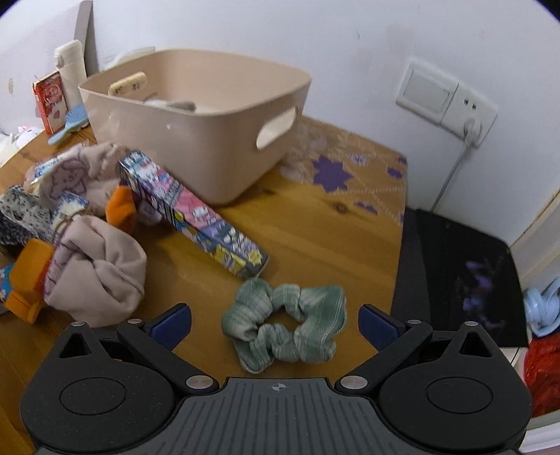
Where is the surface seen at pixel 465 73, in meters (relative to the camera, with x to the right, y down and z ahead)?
(0.293, -0.271, 0.262)

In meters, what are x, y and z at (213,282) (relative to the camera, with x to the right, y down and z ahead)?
(-0.059, 0.033, 0.227)

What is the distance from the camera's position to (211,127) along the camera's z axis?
18.7 cm

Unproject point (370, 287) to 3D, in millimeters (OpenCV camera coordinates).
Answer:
(90, 41, 246)

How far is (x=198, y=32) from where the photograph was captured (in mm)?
372

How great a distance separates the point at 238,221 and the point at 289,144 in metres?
0.131

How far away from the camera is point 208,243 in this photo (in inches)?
8.43

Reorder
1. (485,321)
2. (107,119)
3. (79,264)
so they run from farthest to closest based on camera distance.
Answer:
(485,321) → (107,119) → (79,264)

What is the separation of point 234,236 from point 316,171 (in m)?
0.179

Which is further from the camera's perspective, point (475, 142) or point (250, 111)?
point (475, 142)

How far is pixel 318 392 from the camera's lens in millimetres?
54

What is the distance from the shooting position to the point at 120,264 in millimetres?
170

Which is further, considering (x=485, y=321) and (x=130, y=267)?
(x=485, y=321)

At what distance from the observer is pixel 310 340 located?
0.562 feet

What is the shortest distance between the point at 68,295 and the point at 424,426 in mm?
221

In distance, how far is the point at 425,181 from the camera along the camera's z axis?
0.436m

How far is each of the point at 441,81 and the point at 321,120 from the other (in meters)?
0.235

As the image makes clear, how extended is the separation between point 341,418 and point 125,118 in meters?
0.288

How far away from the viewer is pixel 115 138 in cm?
25.3

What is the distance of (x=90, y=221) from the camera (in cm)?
18.0

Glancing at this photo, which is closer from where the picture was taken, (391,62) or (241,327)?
(241,327)

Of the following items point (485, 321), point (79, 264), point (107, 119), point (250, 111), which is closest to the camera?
point (79, 264)

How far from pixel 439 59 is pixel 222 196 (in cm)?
38.8
